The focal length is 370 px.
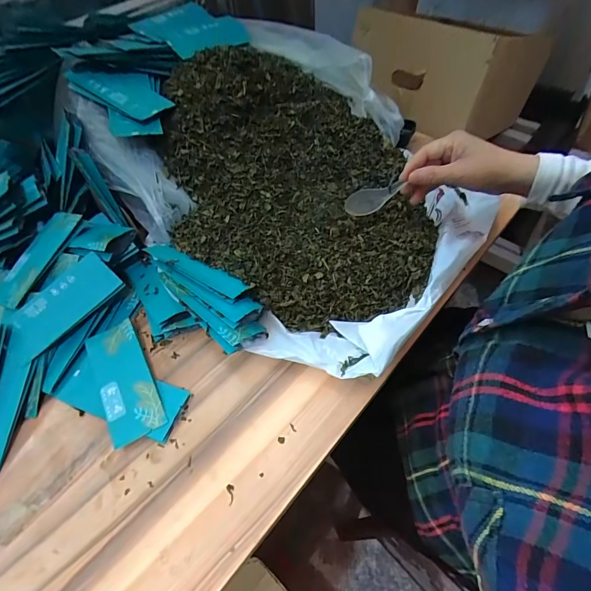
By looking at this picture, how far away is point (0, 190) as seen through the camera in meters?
0.434

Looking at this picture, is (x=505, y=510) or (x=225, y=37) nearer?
(x=505, y=510)

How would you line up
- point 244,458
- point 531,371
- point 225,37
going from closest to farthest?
point 531,371, point 244,458, point 225,37

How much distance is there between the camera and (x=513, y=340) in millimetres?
222

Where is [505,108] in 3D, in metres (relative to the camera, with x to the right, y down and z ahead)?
(0.439, -0.391, 0.763)

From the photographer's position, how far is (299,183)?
496 millimetres

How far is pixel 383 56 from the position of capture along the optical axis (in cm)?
68.2

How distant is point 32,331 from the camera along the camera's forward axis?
0.398 metres

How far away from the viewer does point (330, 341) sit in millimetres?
397

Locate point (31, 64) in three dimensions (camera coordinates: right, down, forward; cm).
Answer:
(-33.6, -29.4, 46.5)

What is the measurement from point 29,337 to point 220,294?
211 mm

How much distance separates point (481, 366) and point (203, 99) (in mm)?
423

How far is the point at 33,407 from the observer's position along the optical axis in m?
0.390

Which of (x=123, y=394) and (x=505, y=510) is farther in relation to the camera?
(x=123, y=394)

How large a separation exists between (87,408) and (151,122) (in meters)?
0.330

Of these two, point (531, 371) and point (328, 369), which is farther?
point (328, 369)

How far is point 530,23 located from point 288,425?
1185mm

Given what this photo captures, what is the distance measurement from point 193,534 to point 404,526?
285mm

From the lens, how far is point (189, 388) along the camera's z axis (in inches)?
15.68

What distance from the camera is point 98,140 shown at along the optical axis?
1.469 feet

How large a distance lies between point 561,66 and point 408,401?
1041 millimetres

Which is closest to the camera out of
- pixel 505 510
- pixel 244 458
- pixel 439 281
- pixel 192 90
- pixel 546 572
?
pixel 546 572

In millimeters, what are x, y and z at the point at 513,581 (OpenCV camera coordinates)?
(86, 113, 145)
